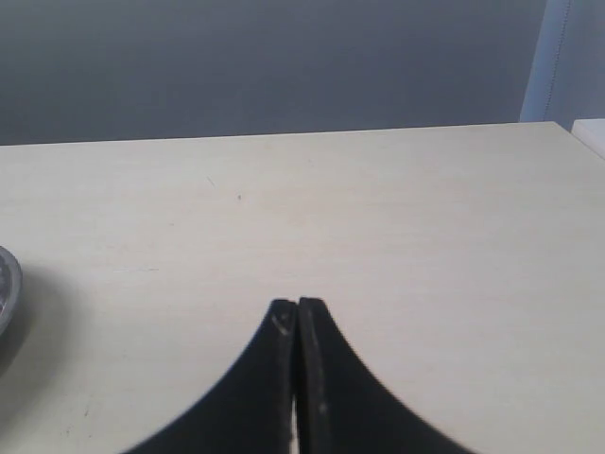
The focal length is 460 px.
How far is point (235, 438) from where the picture was taken? Use a full sentence.
Answer:
The depth at point (235, 438) is 2.4 inches.
Out of point (162, 298) and point (301, 306), which one is the farther away? Use a full sentence.
Answer:
Comparing how far point (162, 298) and point (301, 306) are from the camera, the farther is point (162, 298).
Compute the depth of point (290, 269) in camera coordinates. Use a full sentence.
Answer:
Point (290, 269) lies at roughly 15.6 inches from the camera.
